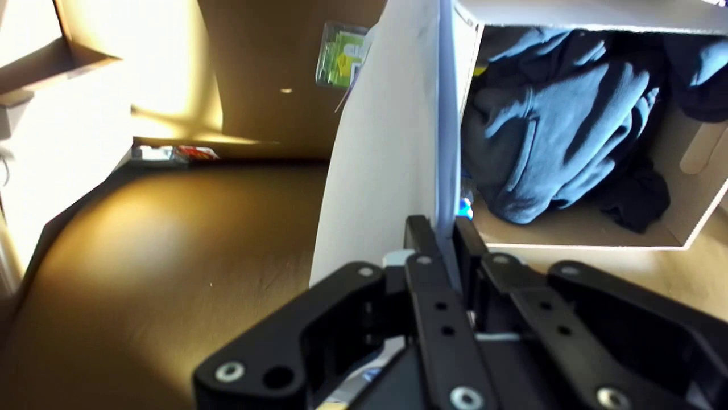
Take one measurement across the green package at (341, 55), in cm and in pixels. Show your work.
True size ≈ 9.4 cm
Opposite edges: (336, 86), (347, 24)
Apparent size = √((347 − 336)² + (86 − 24)²) = 63 px
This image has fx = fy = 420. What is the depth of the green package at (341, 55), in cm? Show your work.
Distance = focal length × true size ÷ apparent size = 420 × 9.4 ÷ 63 = 62.7 cm
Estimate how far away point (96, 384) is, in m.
0.460
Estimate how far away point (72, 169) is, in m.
0.567
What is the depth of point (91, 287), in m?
0.537
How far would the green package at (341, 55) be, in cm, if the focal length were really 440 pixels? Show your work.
Distance = focal length × true size ÷ apparent size = 440 × 9.4 ÷ 63 = 65.7 cm
